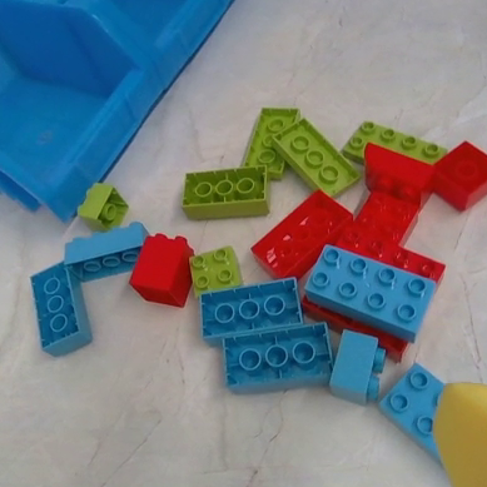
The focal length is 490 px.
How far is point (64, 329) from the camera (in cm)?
34.7
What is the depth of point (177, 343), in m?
0.337
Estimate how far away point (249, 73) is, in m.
0.449
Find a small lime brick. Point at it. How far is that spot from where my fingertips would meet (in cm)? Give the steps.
Where the fingertips would meet: pixel (189, 410), depth ≈ 9.3 cm
Small lime brick: pixel (103, 204), depth ≈ 38.2 cm
Ahead = object depth − fingertip depth = 38.2 − 9.3 = 28.9 cm
Right of the fingertips ≈ -6.5 cm
Down from the fingertips ≈ -5.1 cm
Straight-line distance = √(ahead² + right² + down²) = √(28.9² + (-6.5)² + (-5.1)²) = 30.1 cm
